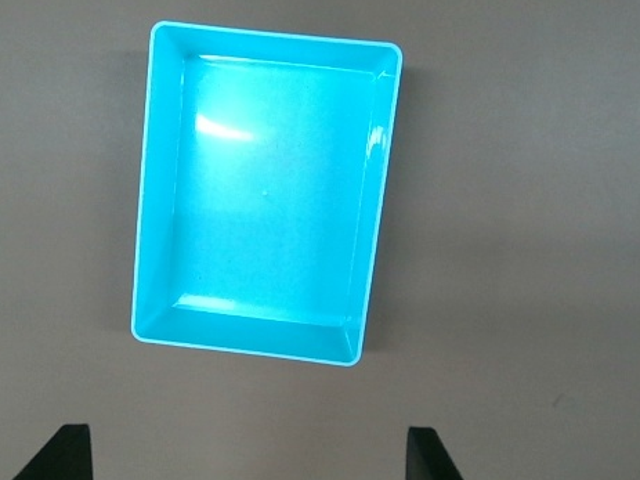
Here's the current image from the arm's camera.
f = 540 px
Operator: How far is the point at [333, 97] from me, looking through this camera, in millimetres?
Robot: ~616 millimetres
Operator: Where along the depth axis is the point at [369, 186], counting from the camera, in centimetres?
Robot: ~59.8 centimetres
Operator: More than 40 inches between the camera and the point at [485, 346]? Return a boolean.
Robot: false
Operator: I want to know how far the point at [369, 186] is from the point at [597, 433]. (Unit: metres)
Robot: ~0.428 metres
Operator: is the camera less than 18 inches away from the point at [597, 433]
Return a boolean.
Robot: false
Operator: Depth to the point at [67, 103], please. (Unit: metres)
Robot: ~0.608 metres
